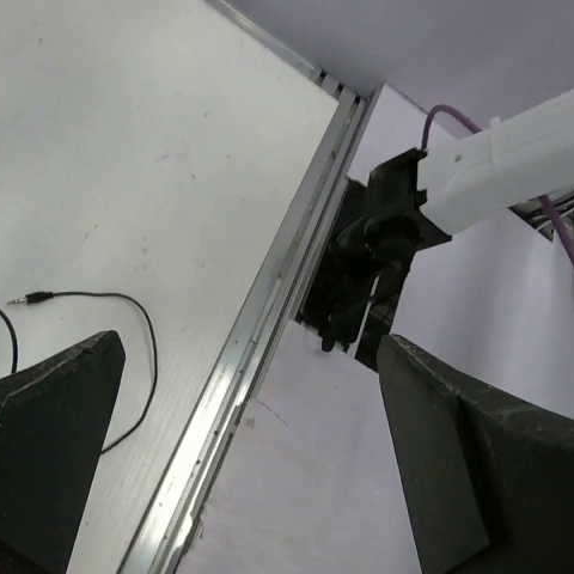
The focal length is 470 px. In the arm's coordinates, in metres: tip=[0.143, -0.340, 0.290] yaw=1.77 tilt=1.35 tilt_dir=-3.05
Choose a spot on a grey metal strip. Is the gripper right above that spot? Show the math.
Grey metal strip: pixel (156, 543)
Spot straight below the gripper: (114, 442)
Gap right in the image ≈ 0.042 m
Gap up in the image ≈ -0.073 m
Image right, in the arm's axes = (cos(yaw), sin(yaw)) = (cos(1.77), sin(1.77)) = (-0.198, 0.980)
Image up, in the arm's axes = (-sin(yaw), cos(yaw)) = (-0.980, -0.198)
Move = gap right · image right + gap up · image up = 0.042 · (-0.198, 0.980) + (-0.073) · (-0.980, -0.198) = (0.063, 0.056) m
Target = tip + move = (0.143, -0.340) + (0.063, 0.056) = (0.206, -0.284) m
Distance to move = √(0.063² + 0.056²) = 0.084 m
Lined up (within 0.02 m)? 0.084 ≥ 0.02, so no
